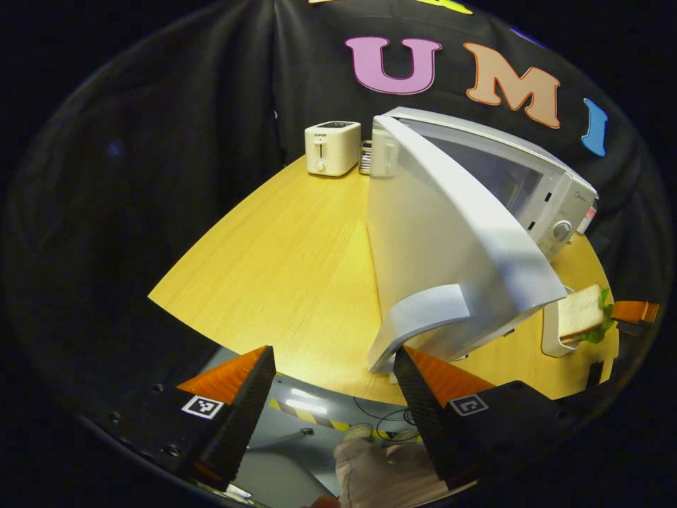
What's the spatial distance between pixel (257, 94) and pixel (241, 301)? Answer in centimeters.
Somewhere around 77.9 cm.
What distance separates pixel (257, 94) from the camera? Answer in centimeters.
56.6 cm, roughly.
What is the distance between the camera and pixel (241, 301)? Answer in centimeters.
Somewhere near 30.9 cm.
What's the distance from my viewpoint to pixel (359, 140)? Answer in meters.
That's 0.614 m.
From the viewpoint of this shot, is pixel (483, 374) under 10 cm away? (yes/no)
No.
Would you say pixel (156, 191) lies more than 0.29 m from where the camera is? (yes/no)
Yes.
